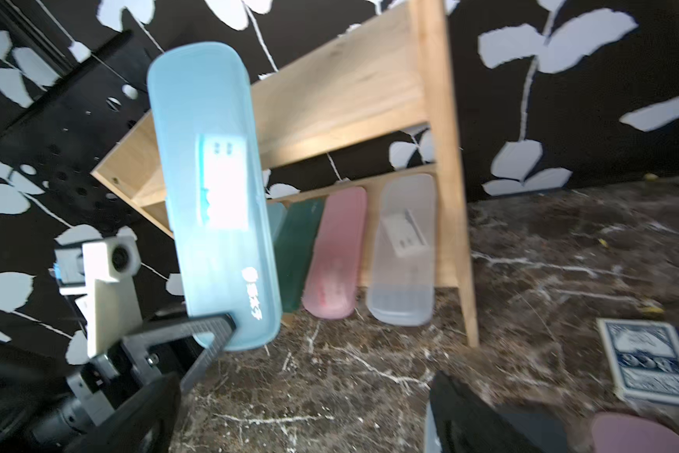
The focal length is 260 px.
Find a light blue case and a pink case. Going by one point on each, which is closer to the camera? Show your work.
Light blue case: pixel (197, 78), depth: about 18.5 cm
Pink case: pixel (329, 292), depth: about 35.5 cm
Comparison: 18.5 < 35.5
Answer: light blue case
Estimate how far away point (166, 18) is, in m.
0.50
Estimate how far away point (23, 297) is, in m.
0.58
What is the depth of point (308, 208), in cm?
46.6
